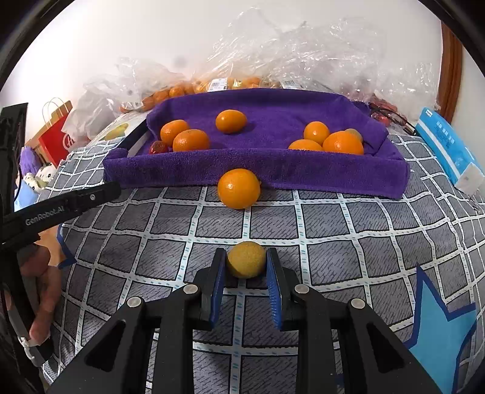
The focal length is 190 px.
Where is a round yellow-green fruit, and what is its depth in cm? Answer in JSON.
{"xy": [246, 257], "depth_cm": 10.7}
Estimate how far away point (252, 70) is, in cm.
33.2
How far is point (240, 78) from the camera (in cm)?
33.8
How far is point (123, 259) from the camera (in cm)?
12.4
